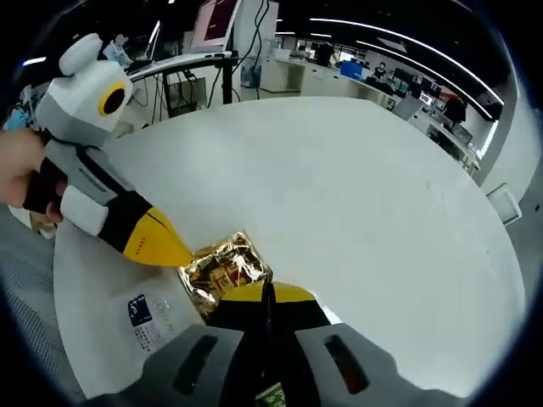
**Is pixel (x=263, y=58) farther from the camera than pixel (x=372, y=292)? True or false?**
true

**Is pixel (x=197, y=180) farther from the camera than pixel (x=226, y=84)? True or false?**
false

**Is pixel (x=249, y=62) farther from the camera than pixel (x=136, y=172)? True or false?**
true

